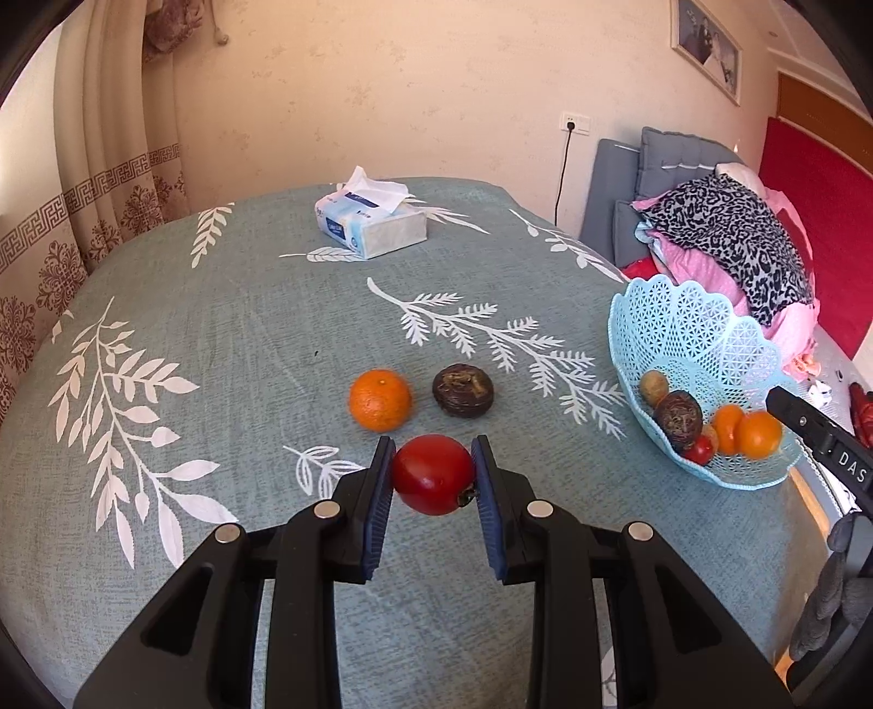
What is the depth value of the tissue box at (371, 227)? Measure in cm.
33.9 cm
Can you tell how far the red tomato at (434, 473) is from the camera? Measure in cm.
10.4 cm
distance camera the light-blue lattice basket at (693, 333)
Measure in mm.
263 mm
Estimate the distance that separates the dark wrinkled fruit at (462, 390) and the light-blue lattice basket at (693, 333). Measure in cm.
25.2 cm
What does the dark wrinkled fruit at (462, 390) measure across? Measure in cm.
4.0 cm
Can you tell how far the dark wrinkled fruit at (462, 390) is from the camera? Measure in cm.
21.4 cm
